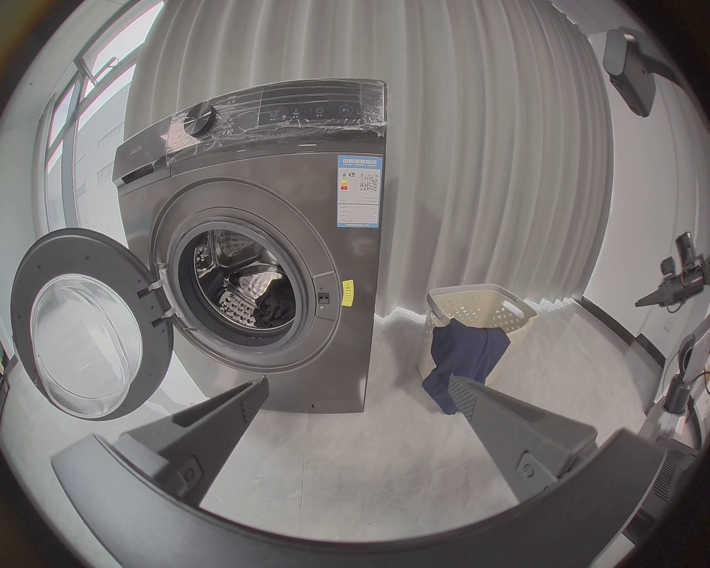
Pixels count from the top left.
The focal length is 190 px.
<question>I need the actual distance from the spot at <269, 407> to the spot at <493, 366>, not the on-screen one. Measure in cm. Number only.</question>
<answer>71.3</answer>
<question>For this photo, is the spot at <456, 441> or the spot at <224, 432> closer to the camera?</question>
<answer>spot at <224, 432></answer>
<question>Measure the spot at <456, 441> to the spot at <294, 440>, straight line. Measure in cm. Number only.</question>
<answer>52.1</answer>
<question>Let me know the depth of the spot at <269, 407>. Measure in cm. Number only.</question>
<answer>54.3</answer>
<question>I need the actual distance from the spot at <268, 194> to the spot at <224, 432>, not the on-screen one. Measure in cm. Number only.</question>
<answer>30.8</answer>
